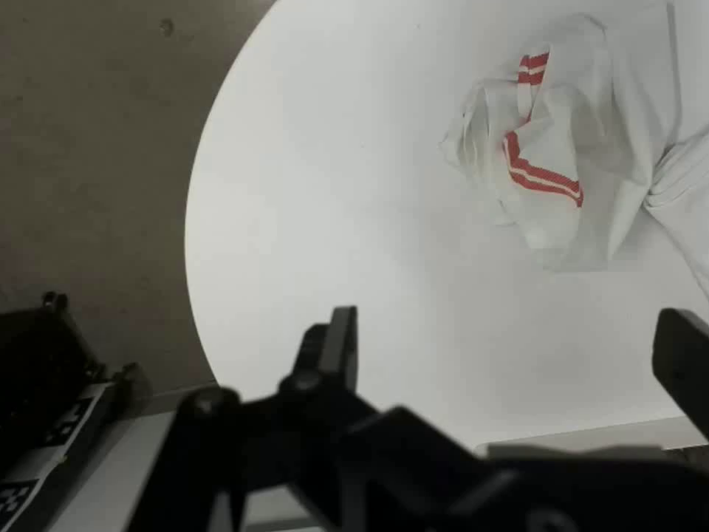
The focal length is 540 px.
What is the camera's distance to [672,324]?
0.466 ft

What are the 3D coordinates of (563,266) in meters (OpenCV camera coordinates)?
(0.190, 0.000, 0.478)

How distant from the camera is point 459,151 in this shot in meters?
0.508

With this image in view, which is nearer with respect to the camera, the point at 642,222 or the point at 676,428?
the point at 642,222

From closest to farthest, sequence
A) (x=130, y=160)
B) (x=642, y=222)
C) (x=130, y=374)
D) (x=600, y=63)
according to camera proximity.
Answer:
(x=600, y=63) < (x=642, y=222) < (x=130, y=160) < (x=130, y=374)

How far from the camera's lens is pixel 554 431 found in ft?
2.198

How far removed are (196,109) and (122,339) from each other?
828 mm

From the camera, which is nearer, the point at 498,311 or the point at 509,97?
the point at 509,97

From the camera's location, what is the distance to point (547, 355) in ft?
2.038

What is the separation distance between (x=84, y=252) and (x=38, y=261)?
172 millimetres

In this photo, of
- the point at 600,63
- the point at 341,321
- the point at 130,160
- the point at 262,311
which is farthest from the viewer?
the point at 130,160

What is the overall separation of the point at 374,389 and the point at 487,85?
1.298 ft

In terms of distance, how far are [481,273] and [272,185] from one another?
0.248 meters

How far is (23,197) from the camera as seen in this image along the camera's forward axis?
167.4cm

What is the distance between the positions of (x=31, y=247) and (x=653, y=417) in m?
1.766

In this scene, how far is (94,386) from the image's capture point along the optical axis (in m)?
1.850

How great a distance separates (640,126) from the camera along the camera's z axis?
0.447 meters

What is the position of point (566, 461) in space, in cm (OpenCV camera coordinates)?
(3.7, 3.5, 9.3)

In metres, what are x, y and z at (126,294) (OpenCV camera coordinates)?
(-0.701, 0.088, 1.748)

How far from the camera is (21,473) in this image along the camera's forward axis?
1.570 metres

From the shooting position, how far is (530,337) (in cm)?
61.4

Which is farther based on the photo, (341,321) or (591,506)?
(341,321)

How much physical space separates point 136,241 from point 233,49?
2.115 ft
